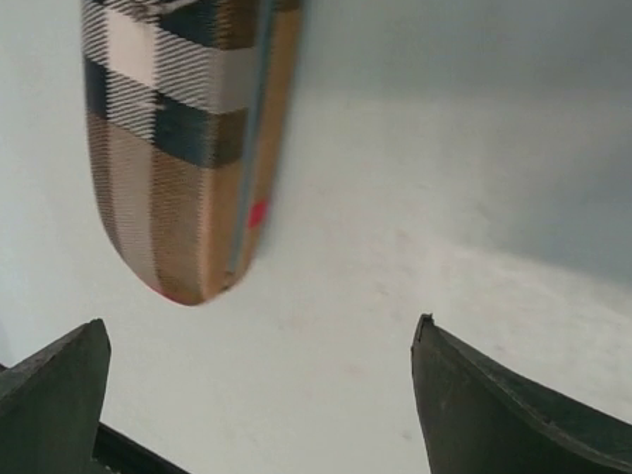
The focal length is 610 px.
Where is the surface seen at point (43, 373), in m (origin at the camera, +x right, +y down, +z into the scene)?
(-0.049, 0.024, 0.103)

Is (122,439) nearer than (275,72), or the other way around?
(275,72)

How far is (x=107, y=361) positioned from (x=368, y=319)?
9.0 cm

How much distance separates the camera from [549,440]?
8.3 cm

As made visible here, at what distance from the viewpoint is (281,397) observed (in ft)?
0.812

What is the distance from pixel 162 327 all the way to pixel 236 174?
129mm

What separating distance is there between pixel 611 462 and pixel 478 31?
10.8 cm

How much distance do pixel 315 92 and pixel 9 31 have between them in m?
0.169

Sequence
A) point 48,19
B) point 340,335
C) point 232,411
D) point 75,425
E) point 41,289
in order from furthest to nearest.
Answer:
point 41,289 → point 232,411 → point 48,19 → point 340,335 → point 75,425

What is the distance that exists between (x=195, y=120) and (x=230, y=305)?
0.326 ft

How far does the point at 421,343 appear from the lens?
0.480 feet

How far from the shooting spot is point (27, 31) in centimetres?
25.8

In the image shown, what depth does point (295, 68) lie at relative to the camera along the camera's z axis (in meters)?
0.184

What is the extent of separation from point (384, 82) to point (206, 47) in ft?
0.160

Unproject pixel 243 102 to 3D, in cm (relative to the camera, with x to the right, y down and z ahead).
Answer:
(-2.0, -3.6, 16.6)

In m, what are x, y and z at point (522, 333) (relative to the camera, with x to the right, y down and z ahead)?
(0.057, 0.027, 0.172)

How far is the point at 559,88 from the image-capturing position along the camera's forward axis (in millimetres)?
144

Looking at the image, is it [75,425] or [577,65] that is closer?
[75,425]

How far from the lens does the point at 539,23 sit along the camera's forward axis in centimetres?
14.2

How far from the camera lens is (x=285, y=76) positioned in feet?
0.582

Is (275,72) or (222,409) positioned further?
(222,409)

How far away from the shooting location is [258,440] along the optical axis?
0.269 m

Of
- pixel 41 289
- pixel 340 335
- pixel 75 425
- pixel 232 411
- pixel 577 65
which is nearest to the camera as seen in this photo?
pixel 75 425
